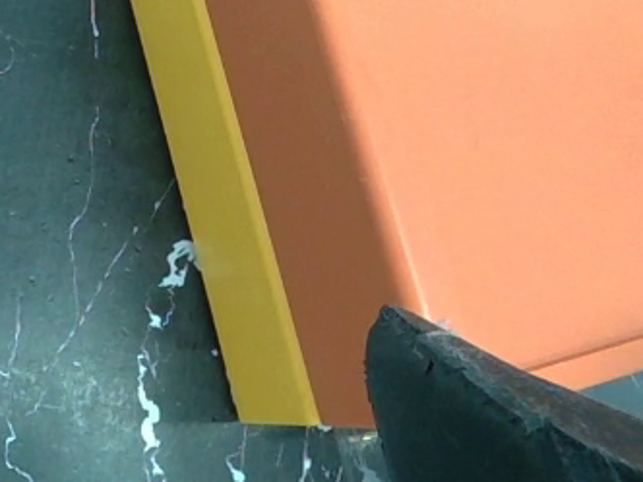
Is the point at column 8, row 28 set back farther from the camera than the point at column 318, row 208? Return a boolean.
true
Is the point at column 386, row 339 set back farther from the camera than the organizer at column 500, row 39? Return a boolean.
false
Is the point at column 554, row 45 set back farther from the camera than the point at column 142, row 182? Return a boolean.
false
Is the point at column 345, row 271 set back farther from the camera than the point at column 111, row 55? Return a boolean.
false
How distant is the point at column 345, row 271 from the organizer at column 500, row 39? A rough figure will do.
0.08 metres
